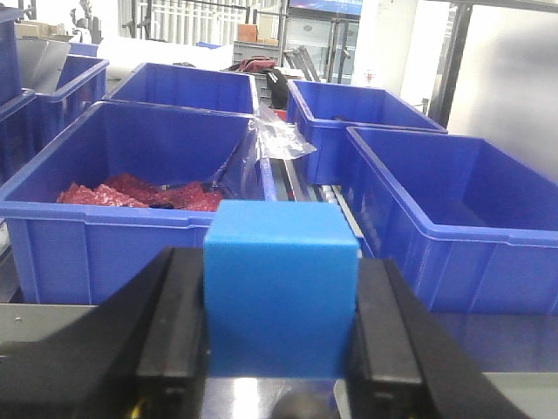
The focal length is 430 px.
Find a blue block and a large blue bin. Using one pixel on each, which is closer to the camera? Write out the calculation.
Blue block: at (282, 259), depth: about 9.0 cm
Large blue bin: at (323, 109), depth: about 148.2 cm
Compare the depths: 9.0 < 148.2
Answer: blue block
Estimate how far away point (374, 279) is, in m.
0.10
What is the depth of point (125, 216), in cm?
52.1
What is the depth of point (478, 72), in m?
1.16
